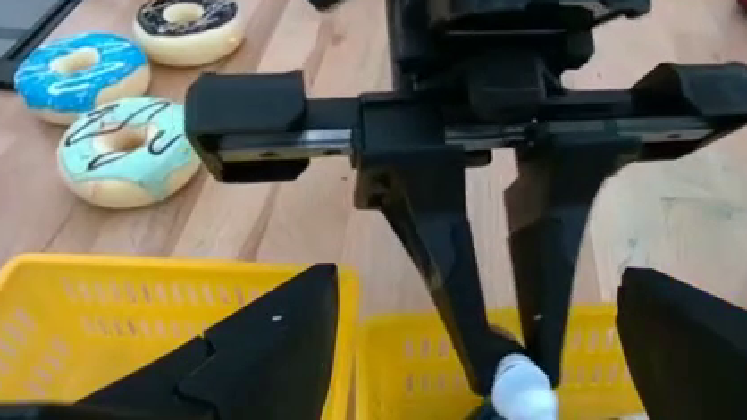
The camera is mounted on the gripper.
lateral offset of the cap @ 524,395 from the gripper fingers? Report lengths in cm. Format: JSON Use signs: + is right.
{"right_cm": 1.9}
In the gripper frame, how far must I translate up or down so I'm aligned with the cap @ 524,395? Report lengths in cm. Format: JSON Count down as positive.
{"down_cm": 5.6}
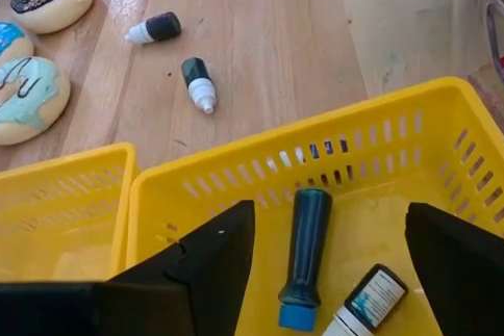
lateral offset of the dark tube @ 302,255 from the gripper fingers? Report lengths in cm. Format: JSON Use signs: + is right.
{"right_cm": -0.8}
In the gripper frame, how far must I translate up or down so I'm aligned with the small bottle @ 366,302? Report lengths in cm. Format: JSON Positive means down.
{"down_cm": 5.1}
